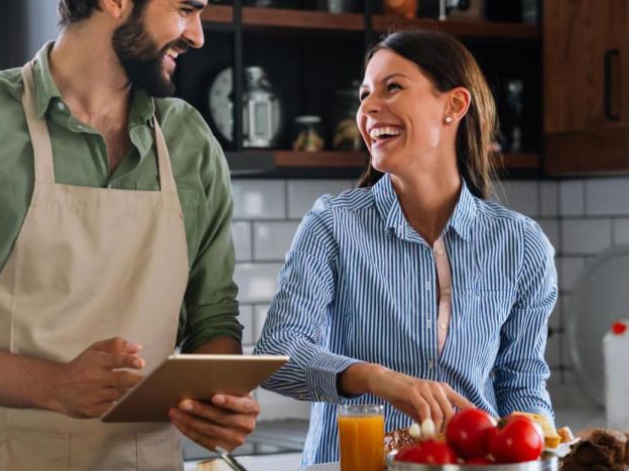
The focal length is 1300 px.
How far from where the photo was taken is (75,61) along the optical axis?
7.72 ft

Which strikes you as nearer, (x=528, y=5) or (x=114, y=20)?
(x=114, y=20)

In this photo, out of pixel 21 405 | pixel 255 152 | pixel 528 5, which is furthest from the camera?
pixel 528 5

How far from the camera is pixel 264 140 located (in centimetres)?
406

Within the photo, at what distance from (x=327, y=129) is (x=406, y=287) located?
189 centimetres

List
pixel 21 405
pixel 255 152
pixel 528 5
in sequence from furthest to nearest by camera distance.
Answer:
pixel 528 5 > pixel 255 152 > pixel 21 405

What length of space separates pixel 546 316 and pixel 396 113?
0.51m

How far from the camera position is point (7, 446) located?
7.36 ft

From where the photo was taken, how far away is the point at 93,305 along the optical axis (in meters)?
2.27

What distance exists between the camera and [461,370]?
8.25 ft

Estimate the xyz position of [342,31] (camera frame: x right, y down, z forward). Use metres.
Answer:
(0.09, -0.66, 4.19)

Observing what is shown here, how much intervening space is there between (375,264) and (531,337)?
351 mm

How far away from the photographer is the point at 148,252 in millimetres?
2324

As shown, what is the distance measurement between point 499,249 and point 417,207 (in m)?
0.19

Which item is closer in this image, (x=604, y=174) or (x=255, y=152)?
(x=255, y=152)

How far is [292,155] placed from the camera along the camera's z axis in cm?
405

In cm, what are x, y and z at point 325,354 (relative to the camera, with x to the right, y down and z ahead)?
(2, 22, 235)

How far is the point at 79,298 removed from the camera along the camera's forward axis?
2265mm

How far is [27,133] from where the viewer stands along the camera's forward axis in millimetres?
2279

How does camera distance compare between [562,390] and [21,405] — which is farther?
[562,390]

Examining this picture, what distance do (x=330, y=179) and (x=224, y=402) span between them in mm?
2445

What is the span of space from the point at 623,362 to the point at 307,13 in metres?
1.55

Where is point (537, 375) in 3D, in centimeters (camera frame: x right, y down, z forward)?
(45, 28, 259)
